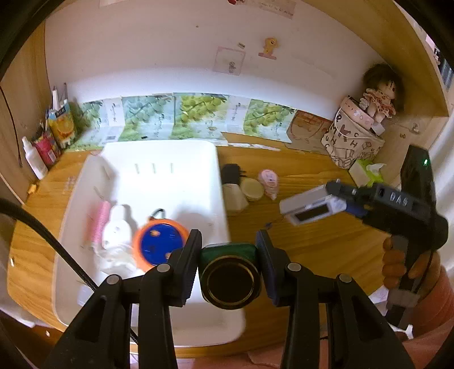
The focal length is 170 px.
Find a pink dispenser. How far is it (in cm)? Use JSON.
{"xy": [268, 180], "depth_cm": 37.6}
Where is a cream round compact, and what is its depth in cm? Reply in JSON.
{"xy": [251, 189], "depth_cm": 35.2}
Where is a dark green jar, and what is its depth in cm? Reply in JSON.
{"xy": [229, 272], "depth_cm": 8.5}
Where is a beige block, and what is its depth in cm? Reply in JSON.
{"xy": [235, 195], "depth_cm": 32.5}
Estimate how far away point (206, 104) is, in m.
0.438
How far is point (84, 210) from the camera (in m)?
0.221
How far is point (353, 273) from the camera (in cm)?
28.5
